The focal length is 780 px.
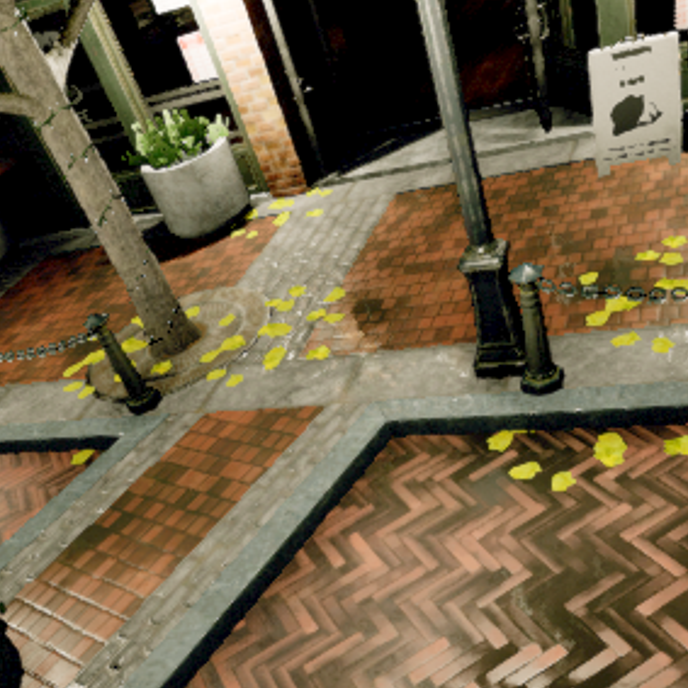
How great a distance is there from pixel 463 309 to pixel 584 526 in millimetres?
2574

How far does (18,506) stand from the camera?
20.5 ft

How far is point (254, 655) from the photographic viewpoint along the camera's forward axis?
4.15 m

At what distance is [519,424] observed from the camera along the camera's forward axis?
5.05 m

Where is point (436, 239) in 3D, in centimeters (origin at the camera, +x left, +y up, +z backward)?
(-89, 92, -769)

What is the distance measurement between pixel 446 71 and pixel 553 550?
8.76ft

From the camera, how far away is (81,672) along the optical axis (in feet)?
14.0

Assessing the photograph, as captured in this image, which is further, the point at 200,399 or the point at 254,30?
the point at 254,30

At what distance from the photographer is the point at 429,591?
163 inches

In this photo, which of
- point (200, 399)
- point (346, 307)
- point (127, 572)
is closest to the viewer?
point (127, 572)

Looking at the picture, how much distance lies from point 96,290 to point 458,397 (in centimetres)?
554

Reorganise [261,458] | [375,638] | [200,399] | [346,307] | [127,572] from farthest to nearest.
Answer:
[346,307]
[200,399]
[261,458]
[127,572]
[375,638]

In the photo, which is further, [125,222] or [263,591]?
[125,222]

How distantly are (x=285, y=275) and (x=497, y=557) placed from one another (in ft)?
14.7

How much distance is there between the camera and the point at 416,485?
495 centimetres

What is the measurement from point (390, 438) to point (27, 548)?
106 inches

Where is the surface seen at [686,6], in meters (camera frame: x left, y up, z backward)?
(-3.17, 3.00, -7.82)

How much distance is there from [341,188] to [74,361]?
3664mm

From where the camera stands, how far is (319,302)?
7294 millimetres

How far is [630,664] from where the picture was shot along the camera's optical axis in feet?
11.1

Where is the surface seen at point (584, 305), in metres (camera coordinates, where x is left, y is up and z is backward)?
(-1.80, 0.25, -5.90)

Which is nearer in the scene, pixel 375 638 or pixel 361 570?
pixel 375 638

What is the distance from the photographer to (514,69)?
36.7ft
